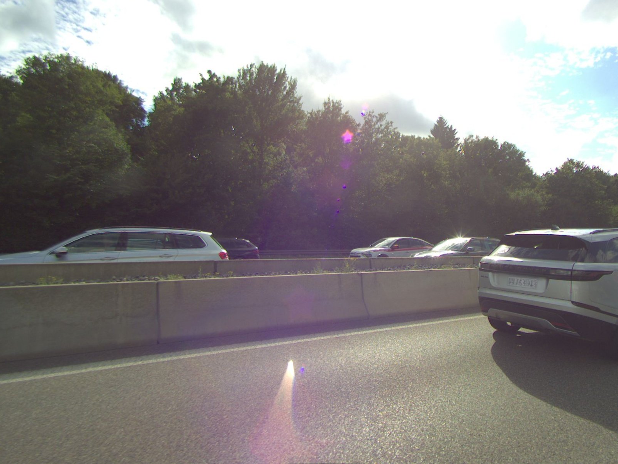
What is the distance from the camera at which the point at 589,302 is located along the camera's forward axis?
3.95 meters

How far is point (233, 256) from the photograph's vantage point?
7239 mm

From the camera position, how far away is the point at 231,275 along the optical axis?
601 cm

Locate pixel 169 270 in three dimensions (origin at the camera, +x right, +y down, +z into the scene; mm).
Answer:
(-2372, 624, 6639)

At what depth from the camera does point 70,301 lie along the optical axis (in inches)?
196

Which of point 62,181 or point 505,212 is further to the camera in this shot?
point 505,212

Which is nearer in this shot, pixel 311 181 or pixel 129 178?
pixel 129 178

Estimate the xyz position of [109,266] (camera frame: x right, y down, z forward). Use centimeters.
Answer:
(-318, 52, 626)

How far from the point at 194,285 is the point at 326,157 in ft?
127

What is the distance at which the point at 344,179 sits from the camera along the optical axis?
130ft

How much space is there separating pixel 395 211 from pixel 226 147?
20395 millimetres

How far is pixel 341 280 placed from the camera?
689 centimetres

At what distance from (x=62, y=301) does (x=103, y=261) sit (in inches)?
54.7

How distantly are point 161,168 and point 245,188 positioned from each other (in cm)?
1131

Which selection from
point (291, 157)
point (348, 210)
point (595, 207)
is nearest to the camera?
point (291, 157)

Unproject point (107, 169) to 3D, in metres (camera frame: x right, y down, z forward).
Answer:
(-16.03, -4.81, 31.39)

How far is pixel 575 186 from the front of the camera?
198ft

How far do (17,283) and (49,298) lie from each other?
0.36m

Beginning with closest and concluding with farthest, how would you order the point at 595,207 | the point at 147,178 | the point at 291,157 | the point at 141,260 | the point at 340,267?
the point at 141,260 → the point at 340,267 → the point at 147,178 → the point at 291,157 → the point at 595,207

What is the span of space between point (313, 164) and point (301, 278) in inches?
1383

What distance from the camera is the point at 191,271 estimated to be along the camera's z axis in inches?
266

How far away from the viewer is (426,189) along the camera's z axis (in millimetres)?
46471

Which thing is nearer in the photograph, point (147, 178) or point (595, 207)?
point (147, 178)
